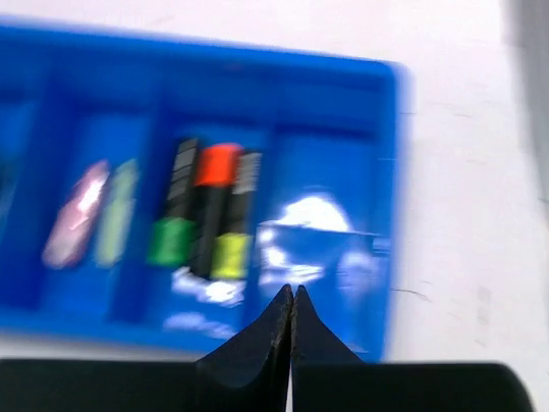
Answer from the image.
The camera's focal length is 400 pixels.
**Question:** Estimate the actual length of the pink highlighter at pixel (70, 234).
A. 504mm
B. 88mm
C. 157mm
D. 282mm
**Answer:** B.

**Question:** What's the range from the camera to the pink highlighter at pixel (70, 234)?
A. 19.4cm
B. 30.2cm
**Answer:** B.

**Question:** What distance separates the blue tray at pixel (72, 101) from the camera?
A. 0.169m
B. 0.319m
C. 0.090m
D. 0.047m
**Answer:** B.

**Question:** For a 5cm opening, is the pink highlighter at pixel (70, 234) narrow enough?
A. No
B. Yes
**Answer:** B.

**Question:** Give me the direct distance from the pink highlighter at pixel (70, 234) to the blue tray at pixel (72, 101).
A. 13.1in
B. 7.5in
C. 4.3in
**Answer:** C.

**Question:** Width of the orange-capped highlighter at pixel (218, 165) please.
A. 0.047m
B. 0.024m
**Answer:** B.

